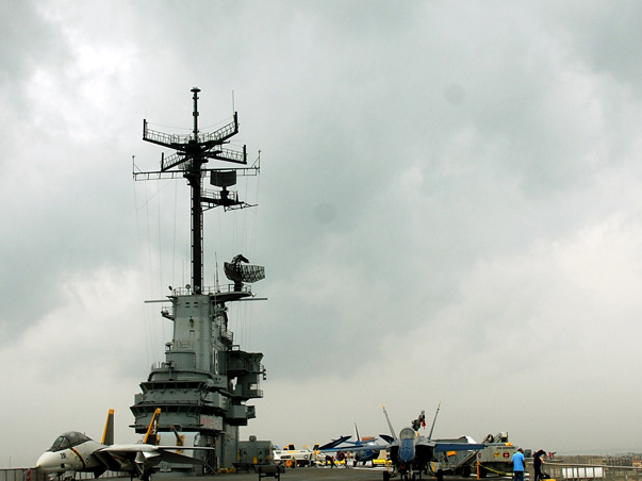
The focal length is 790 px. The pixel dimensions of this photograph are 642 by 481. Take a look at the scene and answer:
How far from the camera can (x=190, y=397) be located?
166ft

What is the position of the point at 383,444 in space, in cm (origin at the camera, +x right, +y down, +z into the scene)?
(488, 1633, 6225)

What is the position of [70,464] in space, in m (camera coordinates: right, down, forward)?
(-12.16, 10.94, 36.98)

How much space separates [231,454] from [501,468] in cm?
2249

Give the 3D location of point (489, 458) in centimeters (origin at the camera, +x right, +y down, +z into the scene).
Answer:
(955, 1259, 4533)

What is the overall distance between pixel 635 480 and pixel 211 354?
1433 inches

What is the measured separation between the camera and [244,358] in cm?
6277

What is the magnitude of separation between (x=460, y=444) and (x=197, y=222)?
89.1 ft

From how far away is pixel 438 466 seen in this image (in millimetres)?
41669

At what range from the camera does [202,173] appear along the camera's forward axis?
6236 cm

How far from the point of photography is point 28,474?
43.6m

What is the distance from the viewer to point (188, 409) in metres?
50.5

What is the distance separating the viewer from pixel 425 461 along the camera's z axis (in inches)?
1431

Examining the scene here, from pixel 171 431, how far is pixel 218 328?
11110 mm

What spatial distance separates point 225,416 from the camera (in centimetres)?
5788

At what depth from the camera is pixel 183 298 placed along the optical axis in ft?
184
